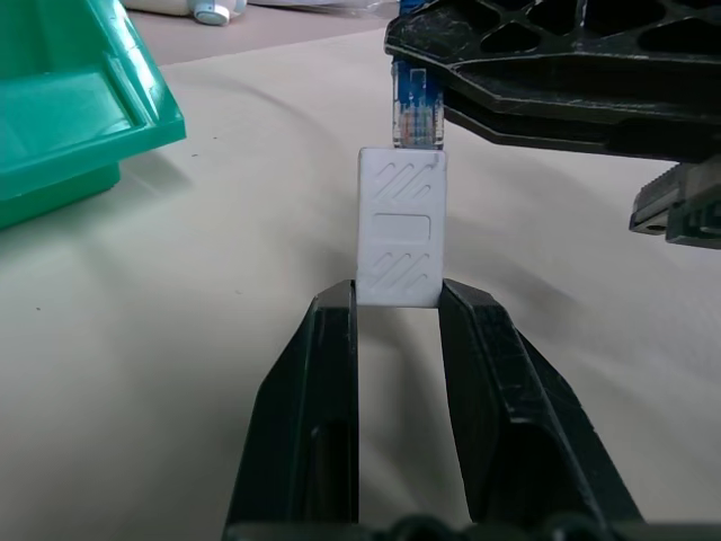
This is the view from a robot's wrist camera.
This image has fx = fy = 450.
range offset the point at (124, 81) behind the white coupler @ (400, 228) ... 3.7cm
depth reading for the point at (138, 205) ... 16.0cm
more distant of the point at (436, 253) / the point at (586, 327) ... the point at (586, 327)
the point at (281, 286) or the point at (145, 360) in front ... the point at (145, 360)
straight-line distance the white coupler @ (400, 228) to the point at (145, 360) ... 7.1cm
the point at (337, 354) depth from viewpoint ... 6.9cm
